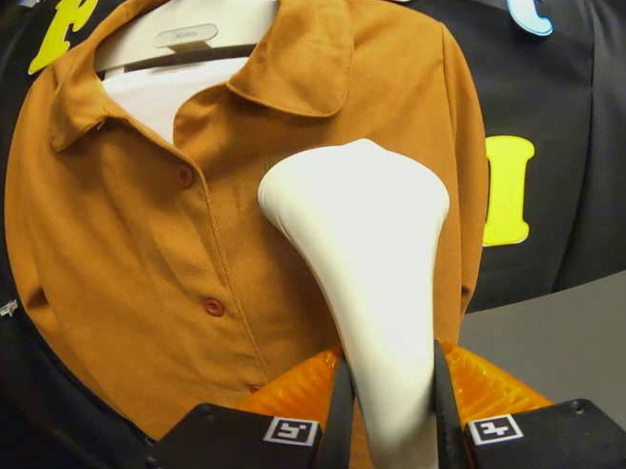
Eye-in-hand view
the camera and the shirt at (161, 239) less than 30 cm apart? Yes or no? yes
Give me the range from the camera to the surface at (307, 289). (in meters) Roughly 0.210 m.
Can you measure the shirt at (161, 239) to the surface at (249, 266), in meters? 0.065 m or so.
